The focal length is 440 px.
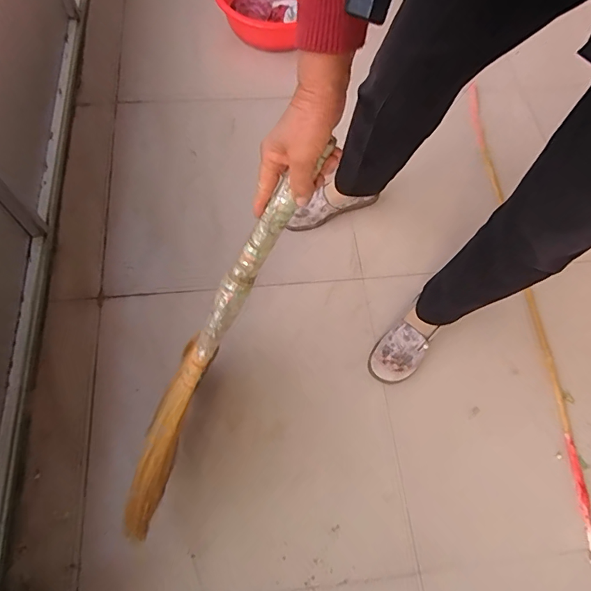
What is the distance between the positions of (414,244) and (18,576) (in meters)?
1.010

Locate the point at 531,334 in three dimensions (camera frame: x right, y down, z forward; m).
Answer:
(0.513, 0.084, 0.964)

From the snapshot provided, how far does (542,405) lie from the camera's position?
0.921 metres

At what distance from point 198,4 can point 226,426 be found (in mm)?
1389

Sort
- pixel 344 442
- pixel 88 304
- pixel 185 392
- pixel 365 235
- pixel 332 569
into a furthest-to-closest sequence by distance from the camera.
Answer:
pixel 365 235
pixel 88 304
pixel 344 442
pixel 332 569
pixel 185 392

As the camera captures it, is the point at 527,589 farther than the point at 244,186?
No

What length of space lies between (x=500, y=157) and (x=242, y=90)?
0.744 metres

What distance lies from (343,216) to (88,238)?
60.6 cm

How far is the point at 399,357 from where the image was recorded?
91.4 cm

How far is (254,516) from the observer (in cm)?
81.1

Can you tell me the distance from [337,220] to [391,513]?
642 mm

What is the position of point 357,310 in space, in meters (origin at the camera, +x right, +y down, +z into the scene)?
(0.140, 0.034, 1.003)

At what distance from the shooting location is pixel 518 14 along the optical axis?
55.0cm

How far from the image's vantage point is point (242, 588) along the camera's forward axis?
30.10 inches

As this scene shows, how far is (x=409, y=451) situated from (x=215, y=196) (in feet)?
2.445

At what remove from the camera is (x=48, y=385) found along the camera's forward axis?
873 millimetres

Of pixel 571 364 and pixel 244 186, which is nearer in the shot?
pixel 571 364

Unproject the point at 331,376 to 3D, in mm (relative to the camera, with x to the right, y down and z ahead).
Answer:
(76, 171, 932)

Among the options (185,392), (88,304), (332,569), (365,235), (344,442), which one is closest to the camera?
(185,392)

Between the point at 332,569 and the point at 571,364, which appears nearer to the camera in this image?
the point at 332,569

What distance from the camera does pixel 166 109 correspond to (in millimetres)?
1223

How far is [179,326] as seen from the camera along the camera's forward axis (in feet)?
3.144

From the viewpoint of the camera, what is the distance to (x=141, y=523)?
61.6cm
